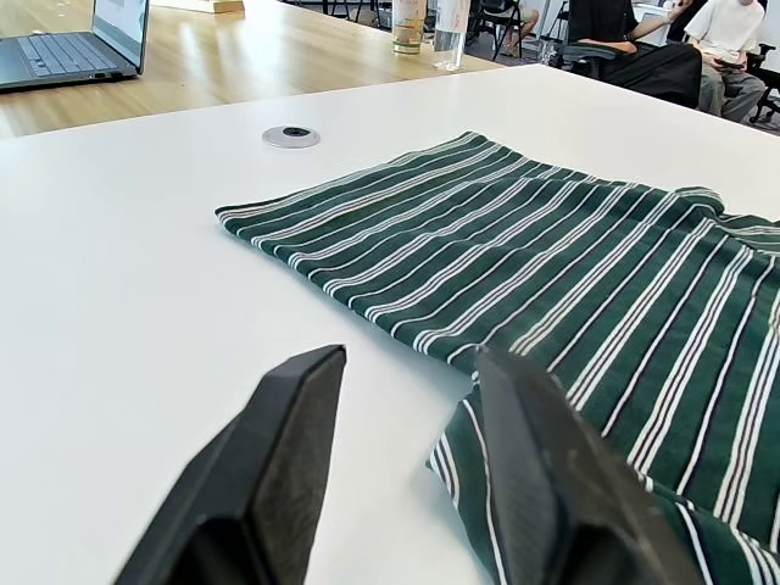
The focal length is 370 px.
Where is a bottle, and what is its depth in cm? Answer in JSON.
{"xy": [445, 49], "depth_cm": 69.3}
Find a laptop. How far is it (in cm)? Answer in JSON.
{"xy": [106, 54], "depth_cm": 52.2}
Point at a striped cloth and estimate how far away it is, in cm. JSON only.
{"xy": [464, 244], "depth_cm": 26.1}
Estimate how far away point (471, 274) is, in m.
0.245
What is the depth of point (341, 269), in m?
0.237
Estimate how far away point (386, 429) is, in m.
0.167
